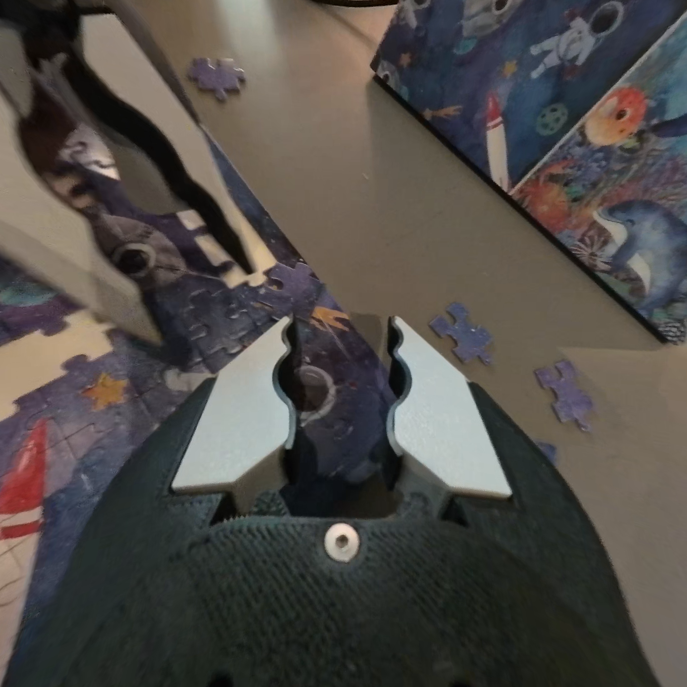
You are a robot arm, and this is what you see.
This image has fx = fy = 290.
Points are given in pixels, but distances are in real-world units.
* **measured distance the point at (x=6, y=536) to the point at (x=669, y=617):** 30 centimetres
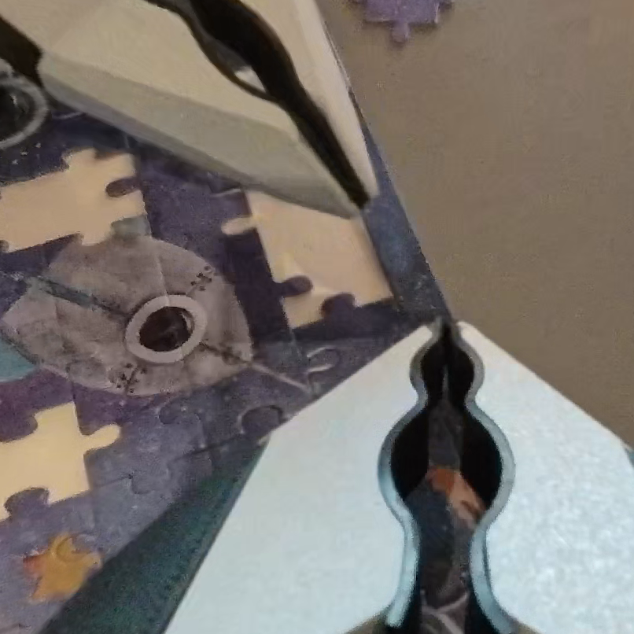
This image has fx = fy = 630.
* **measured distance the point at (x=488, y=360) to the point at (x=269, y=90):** 8 centimetres
